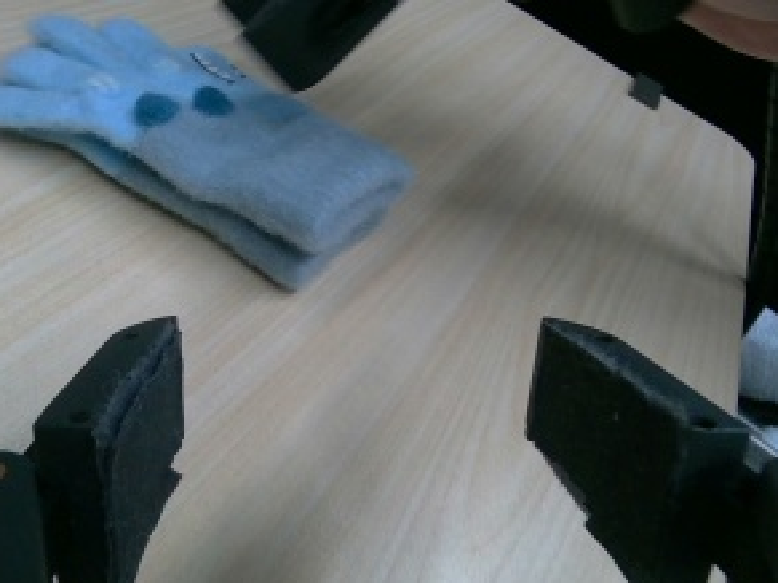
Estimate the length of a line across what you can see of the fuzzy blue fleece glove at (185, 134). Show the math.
True size: about 12.7 cm
Edge pixels: (29, 49), (365, 232)
Size in the image = sqrt((365 - 29)^2 + (232 - 49)^2) = 383 px
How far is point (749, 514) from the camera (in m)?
0.065
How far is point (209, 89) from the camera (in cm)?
18.1
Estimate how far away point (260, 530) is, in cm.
13.0
